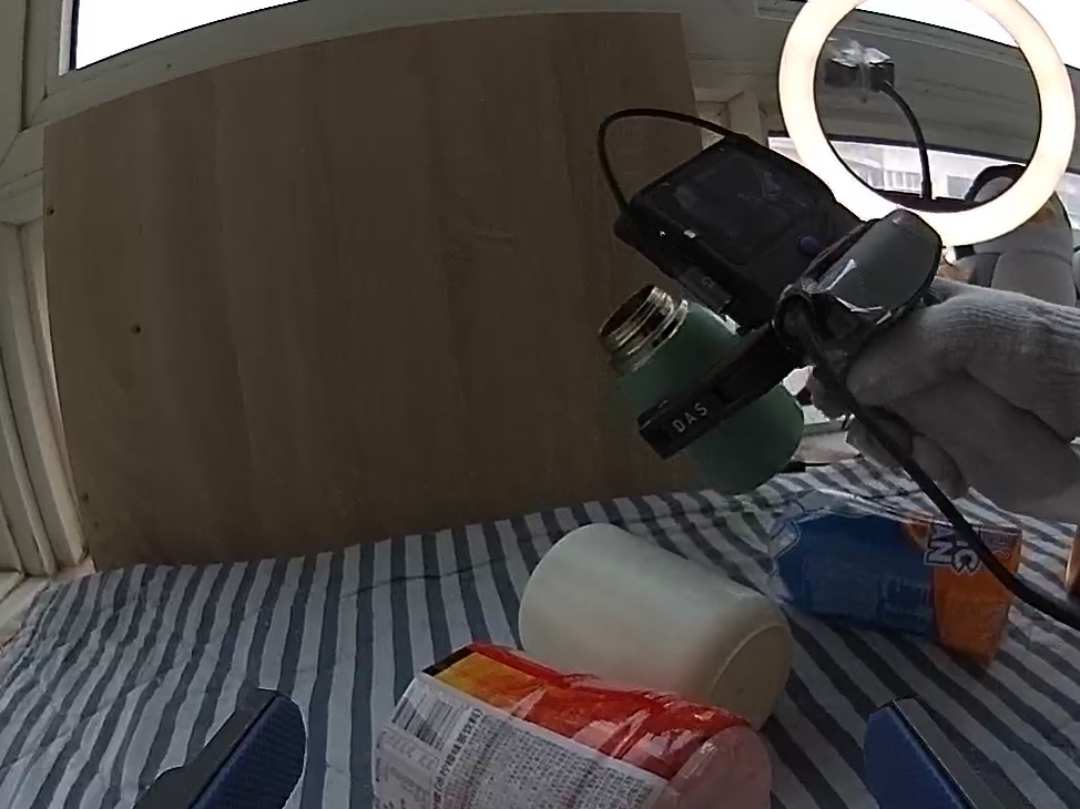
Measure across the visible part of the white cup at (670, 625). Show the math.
Actual size ≈ 11.5 cm
Opposite edges: (529, 578), (790, 665)
Size in the image = √((790 − 529)² + (665 − 578)²) = 275 px
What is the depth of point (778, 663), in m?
0.26
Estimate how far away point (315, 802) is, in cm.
24.5
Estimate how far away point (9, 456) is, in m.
0.47
